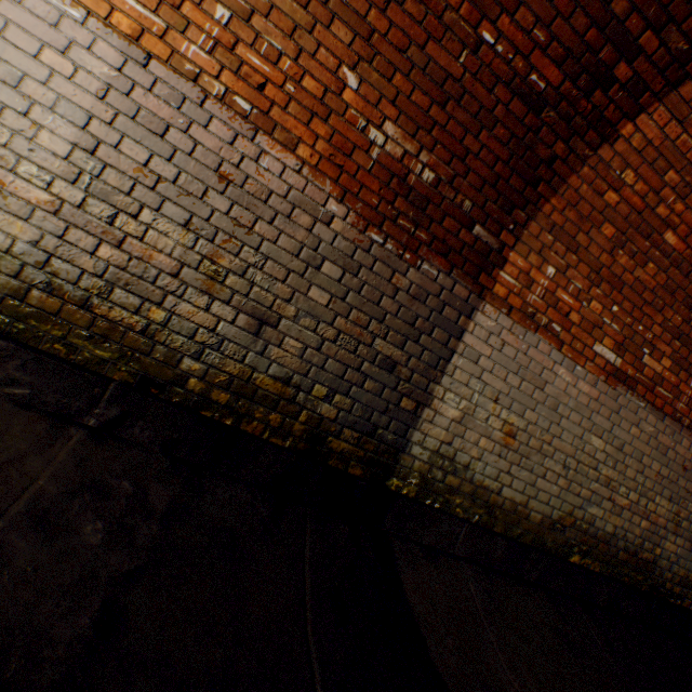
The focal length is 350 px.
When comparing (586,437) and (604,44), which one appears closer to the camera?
(604,44)

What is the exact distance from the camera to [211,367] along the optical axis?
205 cm

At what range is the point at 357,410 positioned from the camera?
236 centimetres

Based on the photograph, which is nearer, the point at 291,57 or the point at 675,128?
the point at 291,57

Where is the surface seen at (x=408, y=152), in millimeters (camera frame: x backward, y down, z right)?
(-2352, -1312, 423)

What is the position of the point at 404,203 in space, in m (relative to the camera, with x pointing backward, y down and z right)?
(-2.38, -0.98, 0.41)

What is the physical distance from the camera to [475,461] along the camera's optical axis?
2.71m

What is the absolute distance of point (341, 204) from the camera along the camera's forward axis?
2.25 m

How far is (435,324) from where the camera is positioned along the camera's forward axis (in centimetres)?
253

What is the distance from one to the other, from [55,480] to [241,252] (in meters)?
1.42

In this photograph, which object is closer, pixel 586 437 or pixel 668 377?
pixel 586 437

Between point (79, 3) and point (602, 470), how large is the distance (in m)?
4.91

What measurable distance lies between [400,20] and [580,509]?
4040mm

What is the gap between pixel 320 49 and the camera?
6.92 feet

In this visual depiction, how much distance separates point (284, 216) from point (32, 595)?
2.00 metres

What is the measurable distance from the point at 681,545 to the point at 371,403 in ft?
12.9

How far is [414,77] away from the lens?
227 cm

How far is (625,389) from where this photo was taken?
10.5 feet

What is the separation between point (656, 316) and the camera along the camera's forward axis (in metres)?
3.22

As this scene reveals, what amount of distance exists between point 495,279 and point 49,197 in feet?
9.27

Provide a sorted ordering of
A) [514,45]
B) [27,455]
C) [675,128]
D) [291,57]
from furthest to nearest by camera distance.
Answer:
[675,128]
[514,45]
[291,57]
[27,455]

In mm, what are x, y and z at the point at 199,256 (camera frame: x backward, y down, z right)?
(-2000, -516, -847)

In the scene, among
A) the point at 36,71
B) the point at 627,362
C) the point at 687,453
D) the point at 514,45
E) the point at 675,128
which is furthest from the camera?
the point at 687,453
